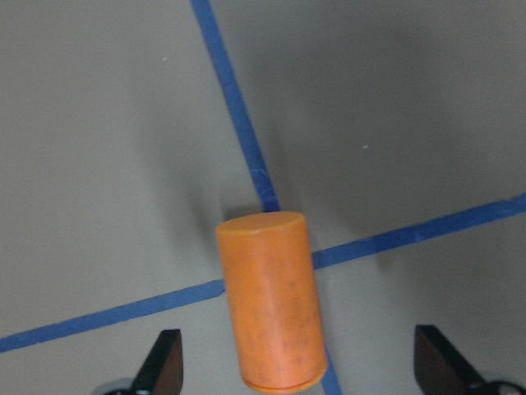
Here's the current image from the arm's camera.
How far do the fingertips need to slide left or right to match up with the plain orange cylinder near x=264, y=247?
Left by 1.3 centimetres.
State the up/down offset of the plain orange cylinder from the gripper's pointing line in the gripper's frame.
Up by 3.3 centimetres.
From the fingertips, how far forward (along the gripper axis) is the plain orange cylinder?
1.9 centimetres.
